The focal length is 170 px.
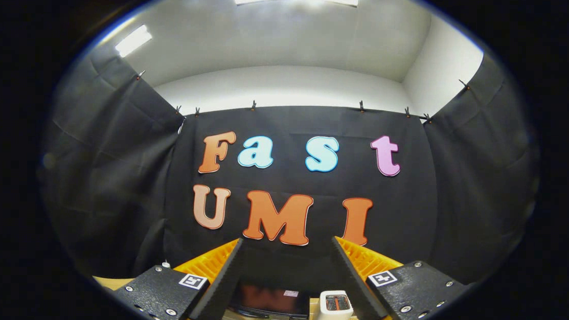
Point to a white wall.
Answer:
(445, 68)

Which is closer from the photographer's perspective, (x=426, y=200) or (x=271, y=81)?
(x=426, y=200)

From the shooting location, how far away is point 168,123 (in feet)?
3.39

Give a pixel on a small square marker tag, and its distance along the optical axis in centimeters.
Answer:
[192, 281], 5.6 centimeters

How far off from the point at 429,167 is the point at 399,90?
186.3 cm

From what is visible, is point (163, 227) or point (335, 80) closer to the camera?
point (163, 227)

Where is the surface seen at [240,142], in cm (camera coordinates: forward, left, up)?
(99.0, 27.0, 12.5)

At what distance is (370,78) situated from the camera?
6.381 feet

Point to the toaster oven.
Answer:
[269,307]

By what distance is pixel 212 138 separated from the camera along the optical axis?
1.05 metres

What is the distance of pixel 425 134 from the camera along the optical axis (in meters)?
0.84

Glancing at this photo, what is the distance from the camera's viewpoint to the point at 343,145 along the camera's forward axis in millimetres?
875

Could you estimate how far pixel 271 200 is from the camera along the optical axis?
790 mm

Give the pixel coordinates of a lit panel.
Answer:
(134,40)

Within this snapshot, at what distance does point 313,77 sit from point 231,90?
1.07 m

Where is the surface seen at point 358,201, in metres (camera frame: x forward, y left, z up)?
(0.727, -0.357, -0.222)

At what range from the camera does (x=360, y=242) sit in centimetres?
63.6

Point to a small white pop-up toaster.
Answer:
(332, 310)

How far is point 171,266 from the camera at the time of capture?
69.7cm

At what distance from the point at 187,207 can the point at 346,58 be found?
2.61m

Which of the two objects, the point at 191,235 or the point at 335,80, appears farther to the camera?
the point at 335,80

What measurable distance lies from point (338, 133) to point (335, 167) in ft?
0.82
